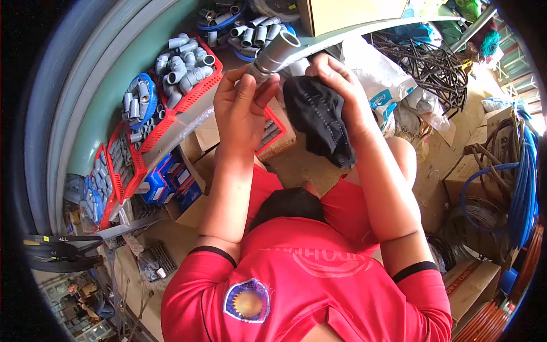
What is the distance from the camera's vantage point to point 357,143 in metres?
0.242

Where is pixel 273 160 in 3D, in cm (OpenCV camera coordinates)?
(-5.7, -9.3, 110.0)

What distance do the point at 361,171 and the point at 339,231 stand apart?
181 millimetres

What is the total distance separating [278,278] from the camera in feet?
0.669

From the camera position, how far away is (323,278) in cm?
22.0

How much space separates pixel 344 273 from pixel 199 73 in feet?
1.689

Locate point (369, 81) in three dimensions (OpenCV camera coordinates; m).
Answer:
(0.351, -0.383, 0.573)

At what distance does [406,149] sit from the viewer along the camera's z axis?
0.314 meters

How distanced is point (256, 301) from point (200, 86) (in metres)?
0.492

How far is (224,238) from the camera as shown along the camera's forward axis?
33.4 cm

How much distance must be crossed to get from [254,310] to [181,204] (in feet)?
3.229

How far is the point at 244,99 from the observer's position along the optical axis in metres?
0.207

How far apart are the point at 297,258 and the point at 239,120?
228 mm

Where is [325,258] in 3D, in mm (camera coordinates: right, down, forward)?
(74, 145, 276)

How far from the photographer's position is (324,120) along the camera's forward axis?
0.609ft

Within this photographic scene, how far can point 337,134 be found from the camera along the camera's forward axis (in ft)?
0.643

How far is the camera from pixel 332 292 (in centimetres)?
19.1
